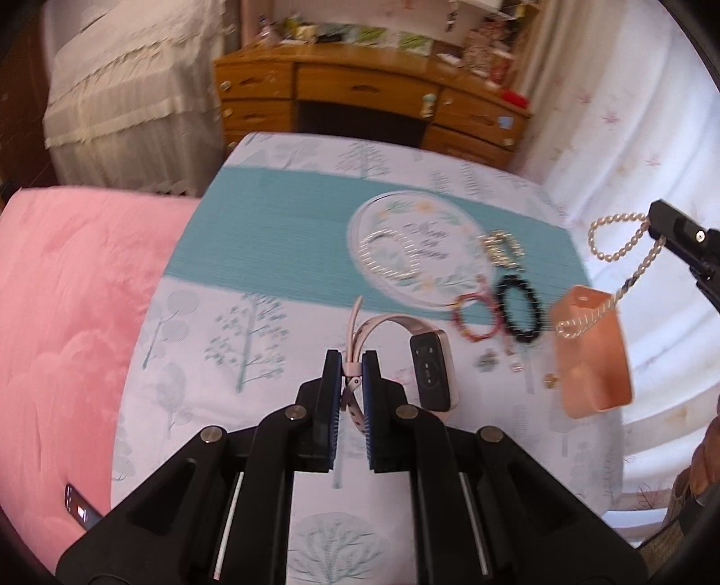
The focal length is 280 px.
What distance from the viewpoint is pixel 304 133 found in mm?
955

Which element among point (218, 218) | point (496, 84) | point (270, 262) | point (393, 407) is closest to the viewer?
point (393, 407)

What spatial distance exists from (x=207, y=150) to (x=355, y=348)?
125.0 centimetres

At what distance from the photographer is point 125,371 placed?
1.048 feet

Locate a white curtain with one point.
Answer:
(630,135)

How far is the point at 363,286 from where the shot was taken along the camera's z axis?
0.30 meters

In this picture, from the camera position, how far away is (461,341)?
0.921 ft

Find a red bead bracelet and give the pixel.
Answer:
(473, 315)

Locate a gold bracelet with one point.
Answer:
(504, 245)

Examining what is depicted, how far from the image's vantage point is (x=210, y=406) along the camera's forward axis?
0.22 meters

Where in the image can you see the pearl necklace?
[621, 248]

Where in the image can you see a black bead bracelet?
(520, 311)

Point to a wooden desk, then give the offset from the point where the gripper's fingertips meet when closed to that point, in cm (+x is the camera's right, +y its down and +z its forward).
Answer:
(369, 99), offset (5.8, -67.0, 66.9)

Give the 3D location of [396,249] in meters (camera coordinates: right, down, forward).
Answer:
(0.054, -0.043, 0.339)

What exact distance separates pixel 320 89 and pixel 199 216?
74.3 cm

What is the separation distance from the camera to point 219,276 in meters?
0.29

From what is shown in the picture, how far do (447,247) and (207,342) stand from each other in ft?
1.02

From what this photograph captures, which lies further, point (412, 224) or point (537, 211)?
point (537, 211)

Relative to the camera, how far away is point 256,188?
14.81 inches

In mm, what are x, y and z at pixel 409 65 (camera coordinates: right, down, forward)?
(202, -783, 748)

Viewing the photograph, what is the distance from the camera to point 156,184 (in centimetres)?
104.7

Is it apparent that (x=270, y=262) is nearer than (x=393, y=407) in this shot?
No

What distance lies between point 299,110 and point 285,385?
0.98 metres
